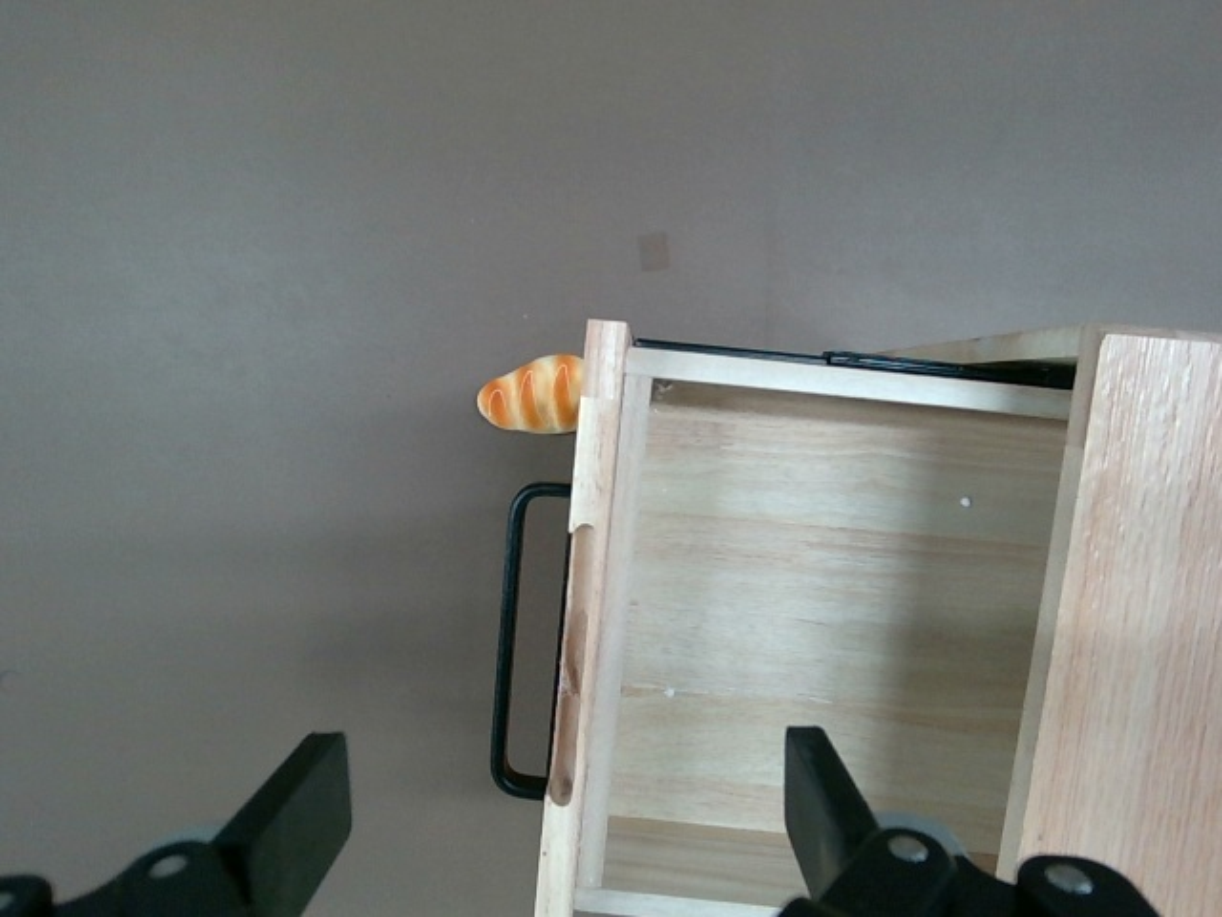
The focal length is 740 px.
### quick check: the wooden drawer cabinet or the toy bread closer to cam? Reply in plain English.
Weighing the wooden drawer cabinet against the toy bread for camera distance, the nearer is the wooden drawer cabinet.

